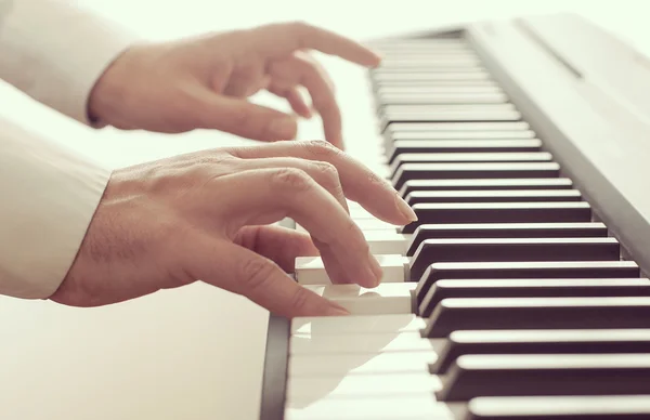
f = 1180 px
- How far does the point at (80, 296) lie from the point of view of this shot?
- 468 mm.
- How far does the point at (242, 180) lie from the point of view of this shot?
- 443 mm.
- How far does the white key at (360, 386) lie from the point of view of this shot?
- 395 mm.
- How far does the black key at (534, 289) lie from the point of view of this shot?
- 434 mm.
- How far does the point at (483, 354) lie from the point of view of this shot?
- 398 mm.
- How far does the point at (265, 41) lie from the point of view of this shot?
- 646 mm.
